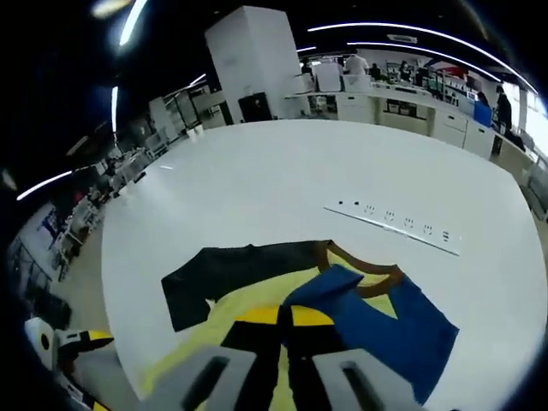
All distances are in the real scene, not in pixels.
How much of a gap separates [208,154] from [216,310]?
786 mm

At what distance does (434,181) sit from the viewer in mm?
342

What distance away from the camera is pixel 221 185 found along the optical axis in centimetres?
53.1

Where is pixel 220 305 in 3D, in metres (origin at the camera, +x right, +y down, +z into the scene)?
(-0.096, 0.132, 0.249)

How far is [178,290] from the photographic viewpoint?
286 millimetres

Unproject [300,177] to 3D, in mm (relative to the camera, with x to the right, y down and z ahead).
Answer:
(50, -113, 460)

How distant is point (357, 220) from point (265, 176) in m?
0.293

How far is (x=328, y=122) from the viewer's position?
786mm

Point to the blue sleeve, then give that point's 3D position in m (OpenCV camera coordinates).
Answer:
(389,330), at (0.138, 0.140, 0.170)

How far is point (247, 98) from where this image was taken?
202.8 cm

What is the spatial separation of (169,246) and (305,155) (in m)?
0.476

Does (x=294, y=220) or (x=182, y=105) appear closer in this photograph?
(x=294, y=220)

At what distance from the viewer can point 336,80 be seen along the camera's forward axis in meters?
1.521

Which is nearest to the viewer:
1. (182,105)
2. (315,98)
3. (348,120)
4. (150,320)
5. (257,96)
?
(150,320)

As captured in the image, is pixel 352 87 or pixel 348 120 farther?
pixel 348 120

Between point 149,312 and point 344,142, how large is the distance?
74.7 cm

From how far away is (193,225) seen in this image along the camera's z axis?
1.379 feet

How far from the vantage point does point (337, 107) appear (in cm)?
173.6
